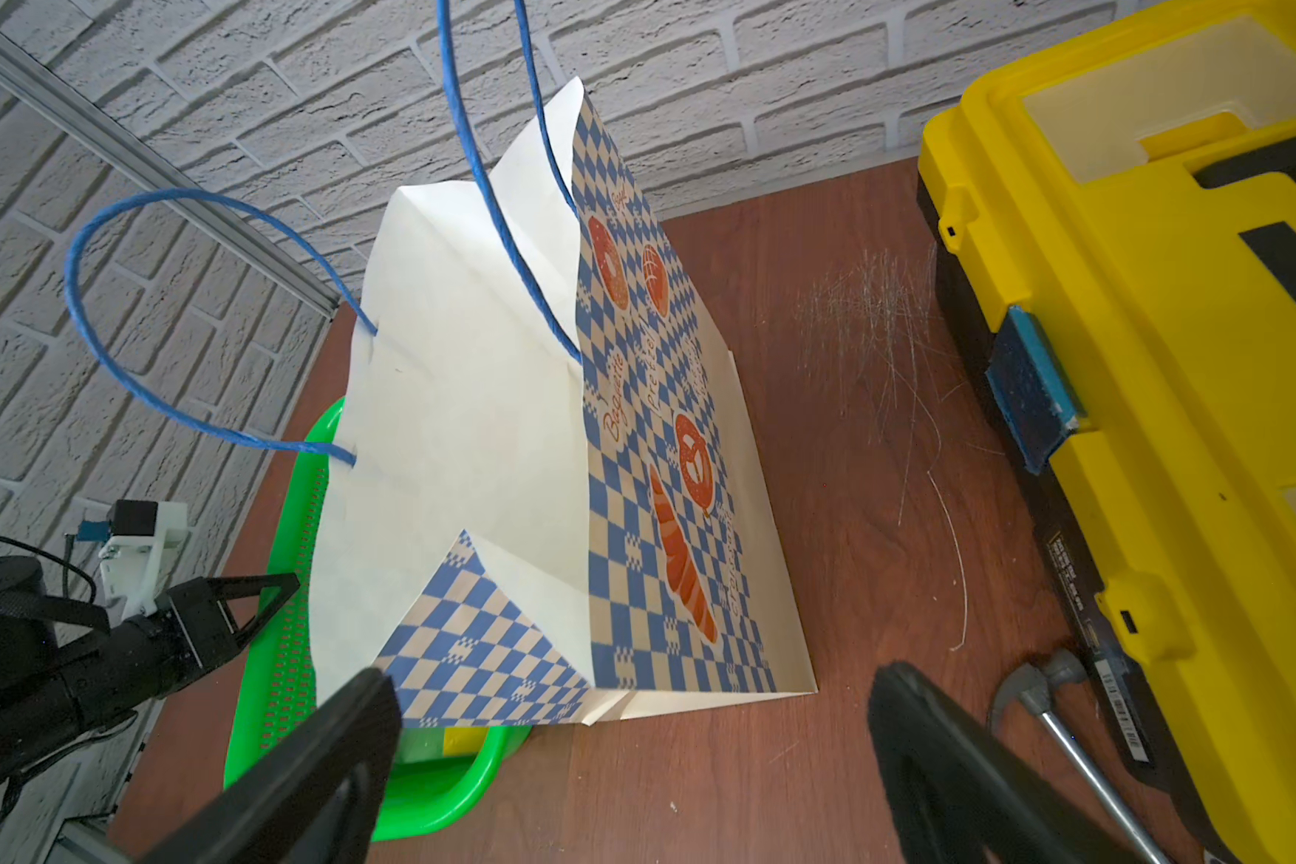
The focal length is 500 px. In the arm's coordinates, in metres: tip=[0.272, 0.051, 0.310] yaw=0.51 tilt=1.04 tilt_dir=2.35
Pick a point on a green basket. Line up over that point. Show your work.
Green basket: at (432, 791)
Spot straight below the gripper: (826, 714)
Offset right in the picture ≈ -0.265 m
Offset up in the picture ≈ -0.046 m
Picture right, in the arm's axes = (cos(yaw), sin(yaw)) = (cos(0.51), sin(0.51)) = (0.873, 0.488)
Picture up, in the arm's axes = (-sin(yaw), cos(yaw)) = (-0.488, 0.873)
Move = offset right · picture right + offset up · picture up = -0.265 · (0.873, 0.488) + (-0.046) · (-0.488, 0.873) = (-0.209, -0.169) m
Goal = tip + move = (0.272, 0.051) + (-0.209, -0.169) = (0.063, -0.118) m
Distance to move = √((-0.209)² + (-0.169)²) = 0.269 m
Lined up before moving (within 0.02 m)? 0.269 ≥ 0.02, so no
